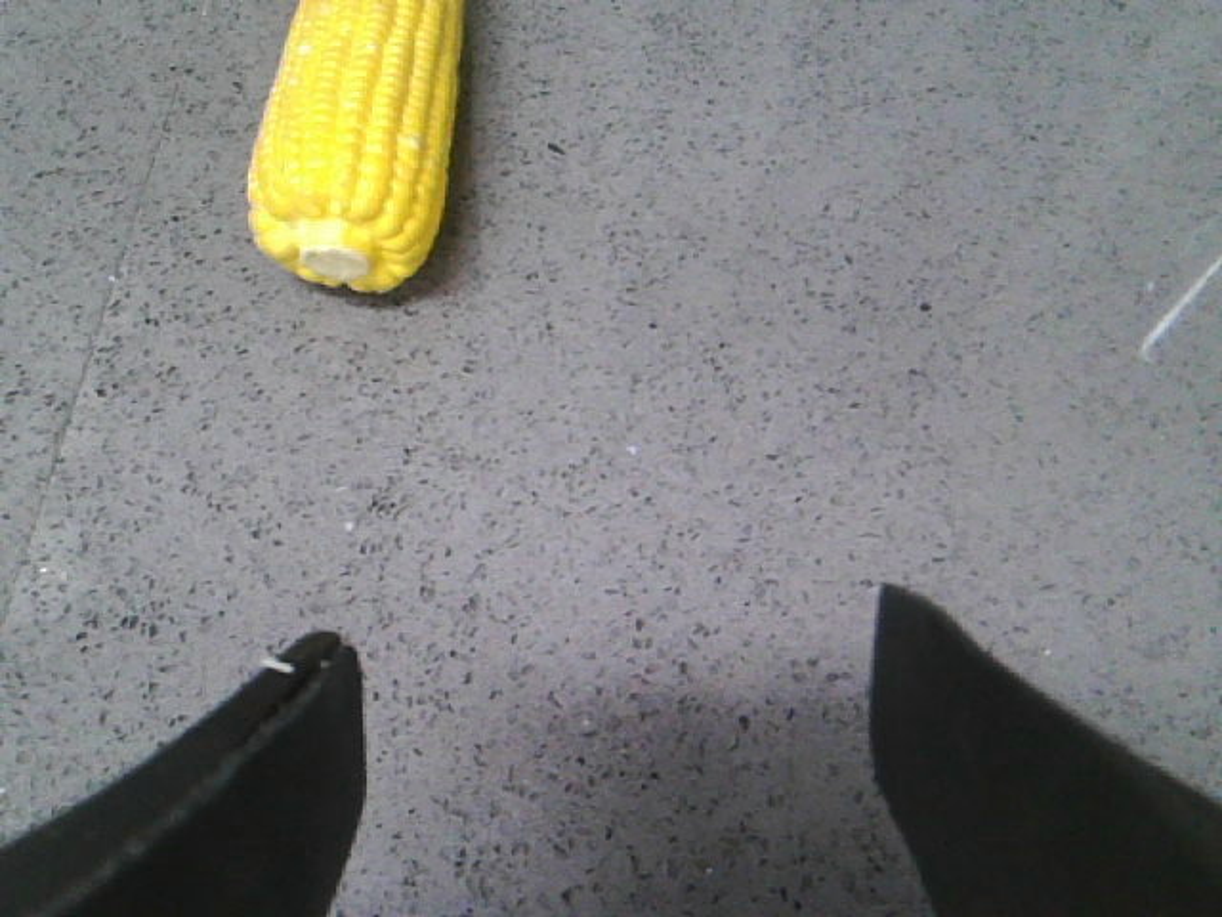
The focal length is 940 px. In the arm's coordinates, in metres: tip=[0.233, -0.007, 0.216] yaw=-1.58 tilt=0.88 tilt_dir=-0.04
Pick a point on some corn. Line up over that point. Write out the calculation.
Corn: pixel (350, 163)
Where the gripper would land: (613, 823)
Gap right in the image ≈ -0.065 m
Gap up in the image ≈ 0.150 m
Image right, in the arm's axes = (cos(yaw), sin(yaw)) = (cos(-1.58), sin(-1.58)) = (-0.009, -1.000)
Image up, in the arm's axes = (-sin(yaw), cos(yaw)) = (1.000, -0.009)
Move = gap right · image right + gap up · image up = -0.065 · (-0.009, -1.000) + 0.150 · (1.000, -0.009) = (0.151, 0.064) m
Target = tip + move = (0.233, -0.007) + (0.151, 0.064) = (0.384, 0.057) m
Distance to move = √(0.151² + 0.064²) = 0.164 m
Lined up before the move (within 0.02 m)? 0.164 ≥ 0.02, so no
